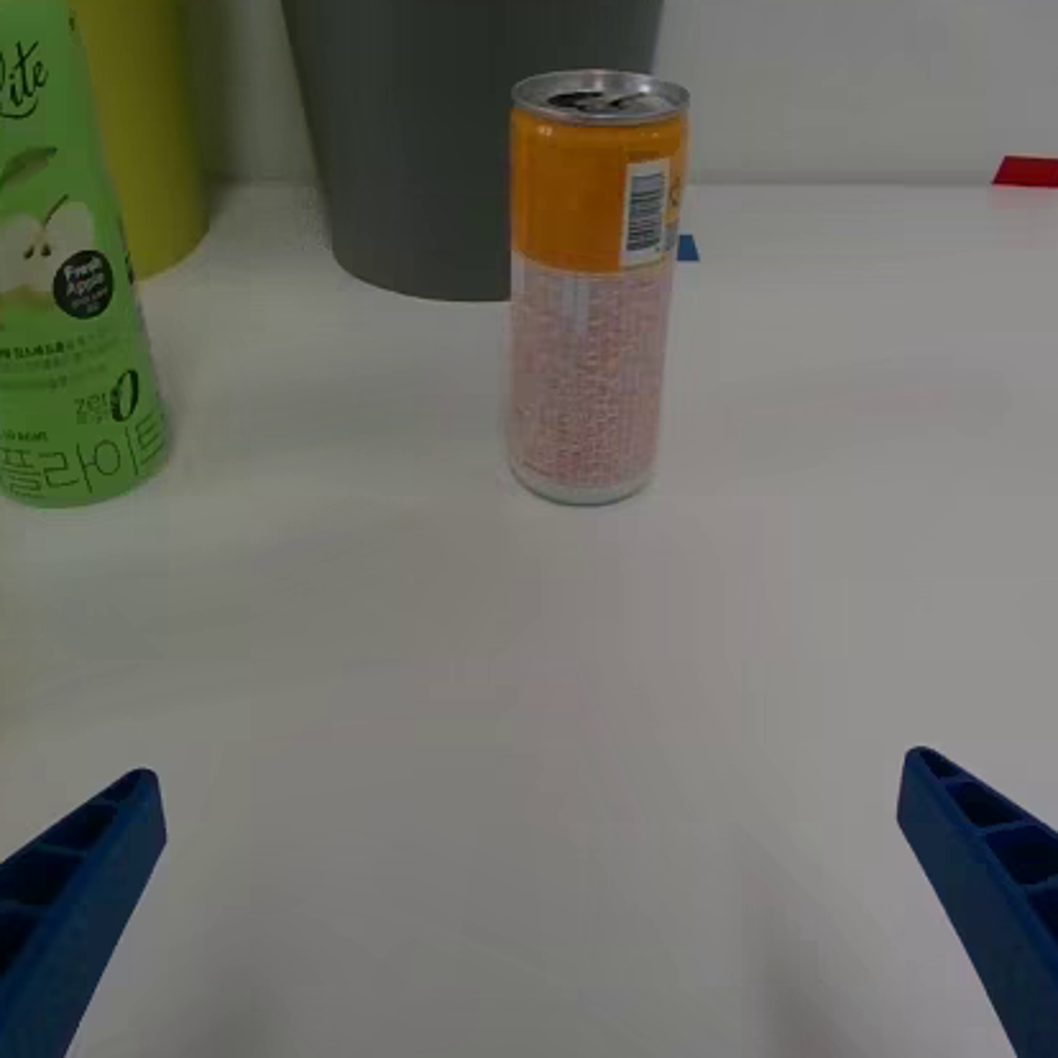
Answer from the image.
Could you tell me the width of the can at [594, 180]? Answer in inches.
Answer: 1.9in
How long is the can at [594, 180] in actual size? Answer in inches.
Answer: 5.4in
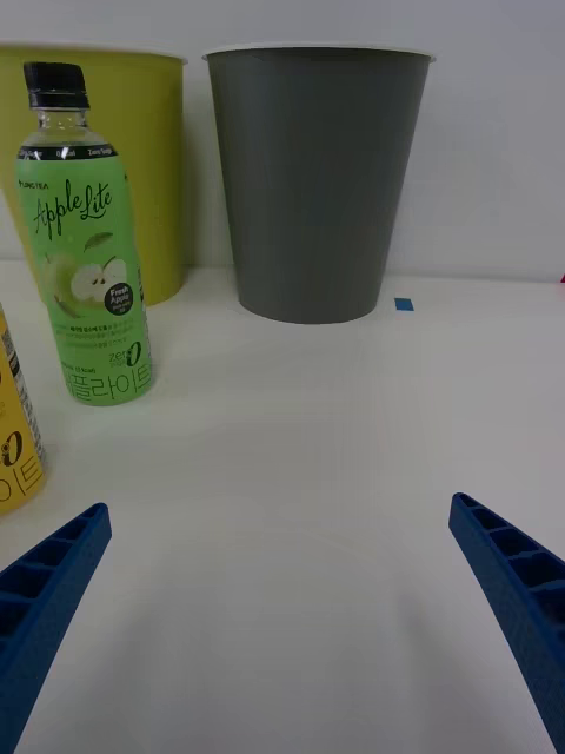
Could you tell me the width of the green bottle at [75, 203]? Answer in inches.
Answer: 2.3in
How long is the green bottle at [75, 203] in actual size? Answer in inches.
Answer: 7.9in
